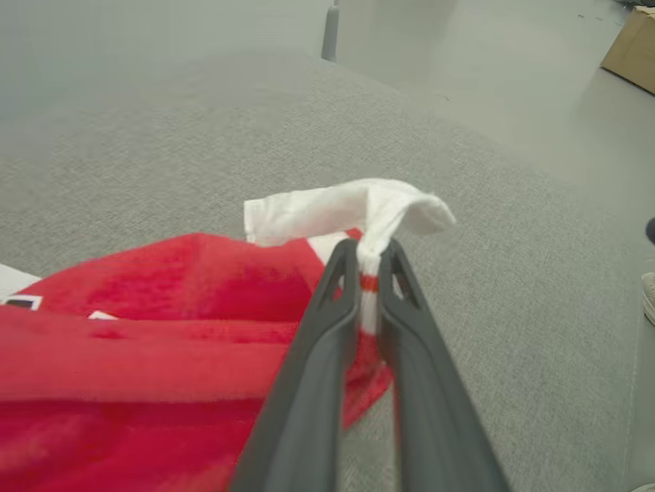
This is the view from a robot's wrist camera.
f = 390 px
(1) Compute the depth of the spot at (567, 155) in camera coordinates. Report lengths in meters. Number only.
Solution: 1.139
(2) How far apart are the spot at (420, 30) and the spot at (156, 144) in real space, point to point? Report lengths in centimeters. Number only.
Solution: 173.5
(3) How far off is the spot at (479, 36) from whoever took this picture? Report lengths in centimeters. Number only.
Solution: 173.9
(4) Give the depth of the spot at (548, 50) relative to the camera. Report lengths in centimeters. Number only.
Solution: 172.6
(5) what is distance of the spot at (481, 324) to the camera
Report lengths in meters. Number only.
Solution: 0.234
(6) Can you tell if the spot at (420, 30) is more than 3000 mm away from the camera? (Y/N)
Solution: N
